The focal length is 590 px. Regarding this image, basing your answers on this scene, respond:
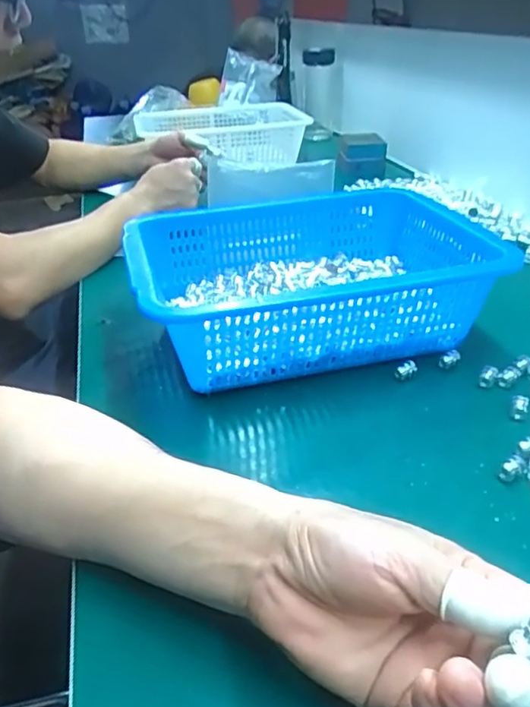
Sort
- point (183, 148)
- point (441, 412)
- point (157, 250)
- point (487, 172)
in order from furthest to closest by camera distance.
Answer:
point (487, 172) > point (183, 148) > point (157, 250) > point (441, 412)

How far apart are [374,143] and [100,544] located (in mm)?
930

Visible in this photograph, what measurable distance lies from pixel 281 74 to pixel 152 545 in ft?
4.343

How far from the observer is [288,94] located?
4.684ft

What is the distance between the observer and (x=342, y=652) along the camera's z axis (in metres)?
0.246

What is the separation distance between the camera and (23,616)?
3.808 feet

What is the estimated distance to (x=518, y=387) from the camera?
0.473 meters

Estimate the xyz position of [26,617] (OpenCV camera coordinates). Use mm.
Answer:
(-465, 516, 1157)

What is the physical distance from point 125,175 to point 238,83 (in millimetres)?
601

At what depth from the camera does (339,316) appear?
45.7 centimetres

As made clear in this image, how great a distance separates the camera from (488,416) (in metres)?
0.453

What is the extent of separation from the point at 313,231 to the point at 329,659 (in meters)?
0.461

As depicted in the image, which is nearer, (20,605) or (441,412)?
(441,412)

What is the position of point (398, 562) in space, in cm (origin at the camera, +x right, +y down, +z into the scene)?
(5.2, 8.2, 23.4)

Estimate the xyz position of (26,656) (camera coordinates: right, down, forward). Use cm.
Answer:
(-43.7, 55.6, 108.8)

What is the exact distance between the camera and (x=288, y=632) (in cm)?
25.3

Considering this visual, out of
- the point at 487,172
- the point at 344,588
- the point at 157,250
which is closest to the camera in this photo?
the point at 344,588

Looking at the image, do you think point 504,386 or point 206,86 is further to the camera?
point 206,86

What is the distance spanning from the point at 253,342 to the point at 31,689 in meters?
0.924

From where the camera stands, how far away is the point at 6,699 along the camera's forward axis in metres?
1.019

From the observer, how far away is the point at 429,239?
588mm

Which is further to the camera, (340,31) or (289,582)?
(340,31)

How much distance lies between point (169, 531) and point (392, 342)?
0.278 metres
